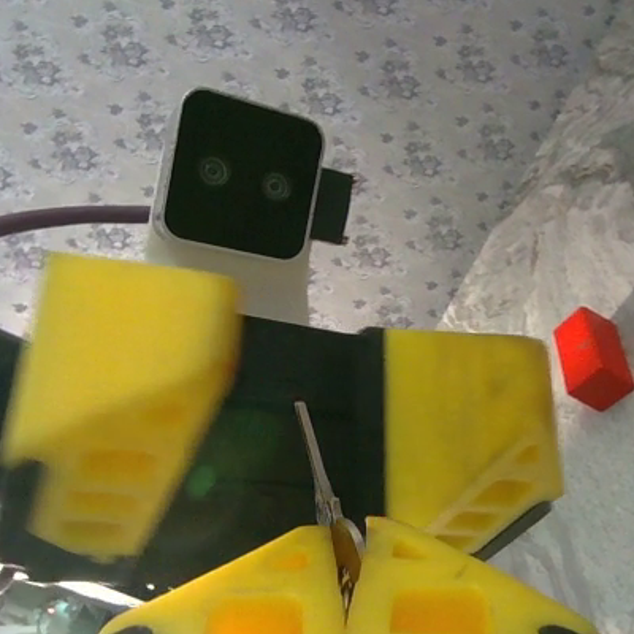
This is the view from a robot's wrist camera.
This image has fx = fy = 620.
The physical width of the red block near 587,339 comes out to 1.6in.
